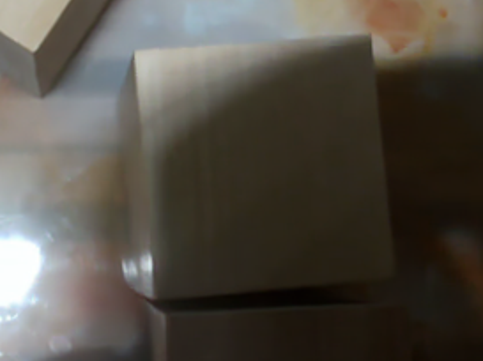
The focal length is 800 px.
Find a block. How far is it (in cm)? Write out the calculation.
Pixel: (246, 115)
Edge pixels: (242, 45), (260, 289)
Size in pixels = sqrt((260 - 242)^2 + (289 - 45)^2) = 245 px
Actual size ≈ 5.9 cm
Depth = focal length * actual size / size in pixels = 800 * 5.9 / 245 = 19.3 cm
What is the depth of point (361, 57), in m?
0.196
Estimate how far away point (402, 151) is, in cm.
25.6
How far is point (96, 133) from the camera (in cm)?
24.8
